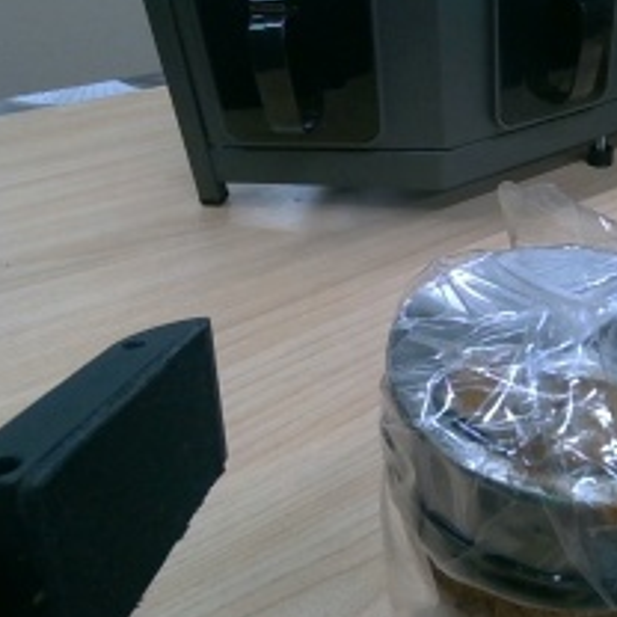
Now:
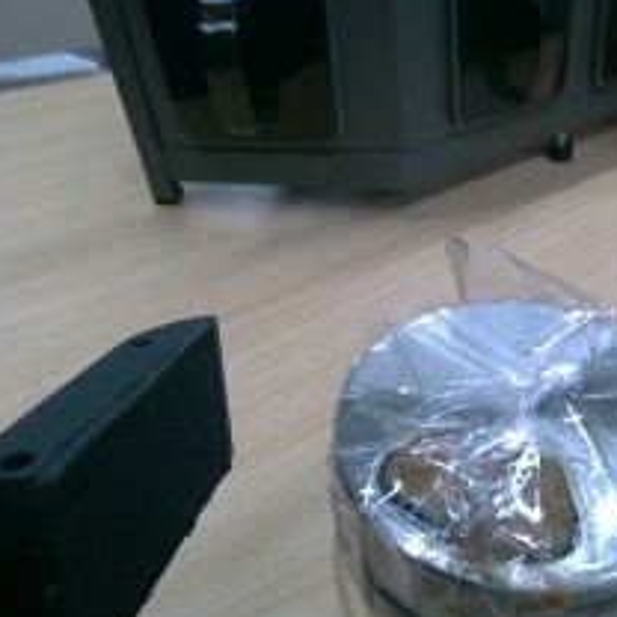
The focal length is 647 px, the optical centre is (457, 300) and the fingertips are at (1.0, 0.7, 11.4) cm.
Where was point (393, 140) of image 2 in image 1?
[434, 139]
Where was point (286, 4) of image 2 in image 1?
[333, 4]
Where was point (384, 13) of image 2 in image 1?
[426, 9]
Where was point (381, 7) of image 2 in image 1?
[423, 4]
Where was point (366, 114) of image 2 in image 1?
[408, 111]
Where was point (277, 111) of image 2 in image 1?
[321, 111]
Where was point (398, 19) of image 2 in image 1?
[441, 15]
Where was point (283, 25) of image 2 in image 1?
[329, 24]
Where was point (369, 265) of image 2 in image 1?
[410, 261]
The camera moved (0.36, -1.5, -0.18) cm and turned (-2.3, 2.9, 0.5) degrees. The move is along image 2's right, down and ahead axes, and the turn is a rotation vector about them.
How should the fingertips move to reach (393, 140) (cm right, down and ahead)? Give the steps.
In image 1: (434, 139)
Lens distortion: small
With the camera's turn undone = (434, 139) rotated by (2.3, -2.9, -0.5) degrees = (399, 111)
Disparity in y = 111 − 140 = -29 px
Pixels from centre = 111 − 300 = -189 px
Depth = (focal length × move down − pixels from centre × move ahead) ÷ disparity = (647 × (-1.5) − (-189) × (-0.18)) ÷ (-29) = (-970.5 − 34.02) ÷ (-29) = -1004.52 ÷ (-29) = 34.6 cm
Right of the camera = (x − centre x) × depth ÷ focal length = (393 − 457) × 34.6 ÷ 647 = -3.4 cm
Down from the camera = (y − centre y) × depth ÷ focal length = (140 − 300) × 34.6 ÷ 647 = -8.6 cm
From the fingertips = (right, down, depth) − fingertips = (-3.4, -8.6, 34.6) − (1.0, 0.7, 11.4) = (-4.4, -9.3, 23.2) cm
Would closing now pinch that exact spot? no
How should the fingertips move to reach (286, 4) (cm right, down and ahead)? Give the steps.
In image 1: (333, 4)
Lens distortion: small
With the camera's turn undone = (333, 4) rotated by (2.3, -2.9, -0.5) degrees = (293, -30)
Disparity in y = -30 − 4 = -34 px
Pixels from centre = -30 − 300 = -330 px
Depth = (focal length × move down − pixels from centre × move ahead) ÷ disparity = (647 × (-1.5) − (-330) × (-0.18)) ÷ (-34) = (-970.5 − 59.4) ÷ (-34) = -1029.9 ÷ (-34) = 30.3 cm
Right of the camera ≈ -8.1 cm
Down from the camera ≈ -14.0 cm
From the fingertips = (right, down, depth) − fingertips = (-8.1, -14.0, 30.3) − (1.0, 0.7, 11.4) = (-9.1, -14.7, 18.9) cm
Would closing now pinch that exact spot? no
